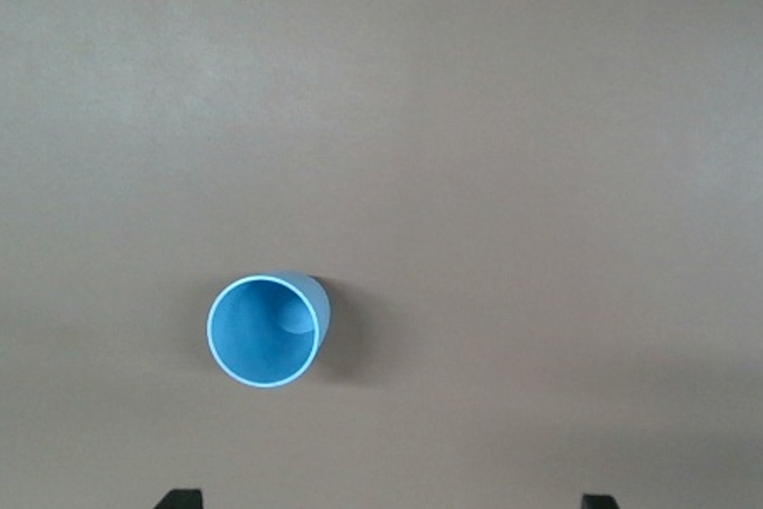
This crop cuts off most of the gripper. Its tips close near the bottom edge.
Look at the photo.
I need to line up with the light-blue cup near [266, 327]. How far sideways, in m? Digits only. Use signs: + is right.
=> -0.128
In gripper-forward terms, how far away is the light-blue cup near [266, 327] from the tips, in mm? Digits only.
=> 365
